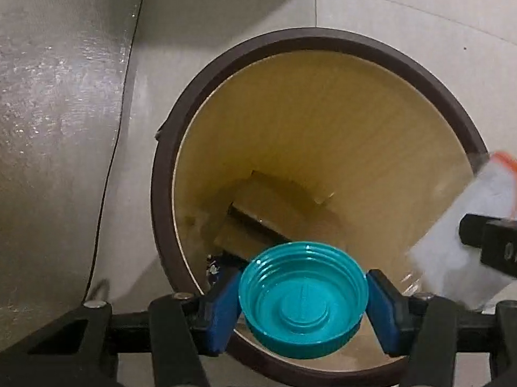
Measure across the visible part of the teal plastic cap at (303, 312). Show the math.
Physical size ~ 4.1 cm
Edge pixels: (303, 241), (303, 359)
Size in pixels = 359 - 241 = 118 px
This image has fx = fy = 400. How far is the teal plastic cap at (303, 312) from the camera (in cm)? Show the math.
Depth = focal length * physical size / size in pixels = 400 * 4.1 / 118 = 13.9 cm
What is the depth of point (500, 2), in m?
0.823
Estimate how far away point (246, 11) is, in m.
0.581
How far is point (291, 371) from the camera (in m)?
0.204
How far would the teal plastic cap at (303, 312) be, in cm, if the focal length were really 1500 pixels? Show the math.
Depth = focal length * physical size / size in pixels = 1500 * 4.1 / 118 = 52.1 cm
